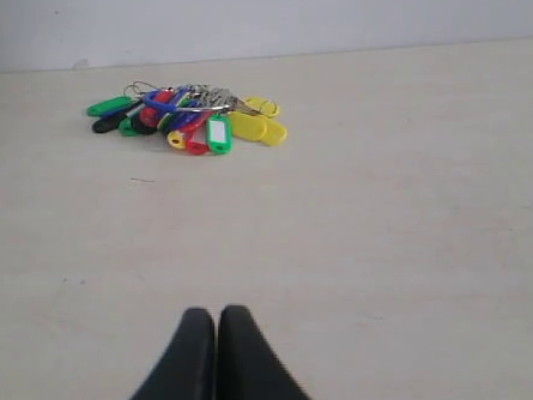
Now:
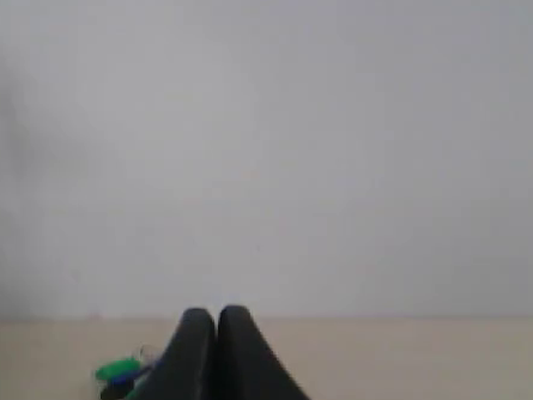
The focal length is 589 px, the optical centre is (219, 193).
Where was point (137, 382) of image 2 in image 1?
[129, 113]
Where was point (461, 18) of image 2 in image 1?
out of view
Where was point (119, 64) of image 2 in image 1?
out of view
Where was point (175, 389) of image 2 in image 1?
on the gripper
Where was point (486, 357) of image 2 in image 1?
[506, 73]
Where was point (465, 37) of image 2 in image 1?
out of view
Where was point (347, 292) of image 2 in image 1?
[356, 20]
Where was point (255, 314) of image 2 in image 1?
[255, 53]
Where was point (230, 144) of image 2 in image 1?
out of view
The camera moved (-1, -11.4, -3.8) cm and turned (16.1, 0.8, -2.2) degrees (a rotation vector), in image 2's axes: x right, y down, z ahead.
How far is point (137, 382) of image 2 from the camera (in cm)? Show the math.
In image 1: (129, 113)
Lens distortion: small
With the camera's turn undone = (129, 113) rotated by (-16.1, -0.8, 2.2) degrees = (120, 276)
Shift in y = 276 - 382 = -106 px
Pixels from centre = 276 - 193 = 83 px
Depth = (focal length * move down - pixels from centre * move ahead) / shift = (589 * (-11.4) - 83 * (-3.8)) / (-106) = (-6714.6 - (-315.4)) / (-106) = -6399.2 / (-106) = 60.4 cm
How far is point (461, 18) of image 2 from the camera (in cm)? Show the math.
In image 1: out of view, so can't triangulate
Depth by eye ~ 57.6 cm
